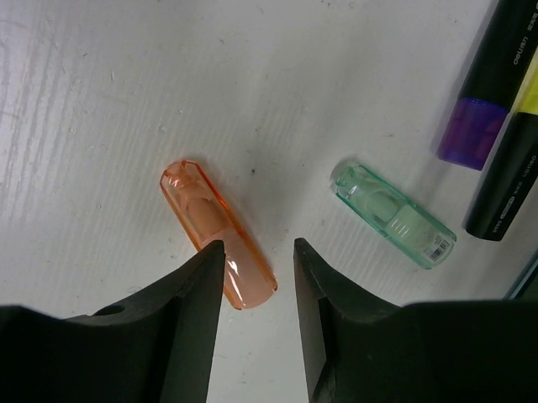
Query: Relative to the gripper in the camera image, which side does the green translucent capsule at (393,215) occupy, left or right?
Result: right
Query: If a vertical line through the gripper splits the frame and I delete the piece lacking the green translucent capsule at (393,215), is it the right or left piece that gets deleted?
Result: left
